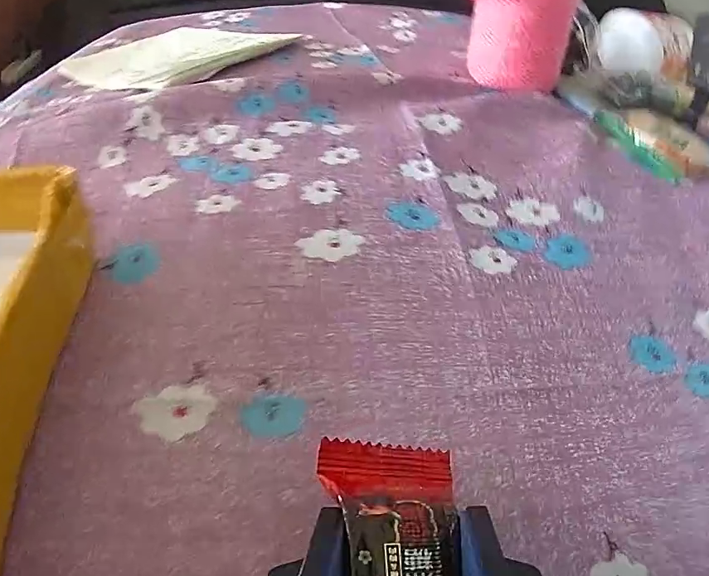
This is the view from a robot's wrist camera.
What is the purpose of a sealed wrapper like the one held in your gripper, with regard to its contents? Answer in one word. Packaging
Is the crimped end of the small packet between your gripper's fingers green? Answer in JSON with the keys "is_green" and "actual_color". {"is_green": false, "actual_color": "red"}
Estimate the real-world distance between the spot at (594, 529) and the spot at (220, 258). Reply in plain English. Somewhere around 17.4 cm.
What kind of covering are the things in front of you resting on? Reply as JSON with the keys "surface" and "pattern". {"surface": "cloth", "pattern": "flowers"}
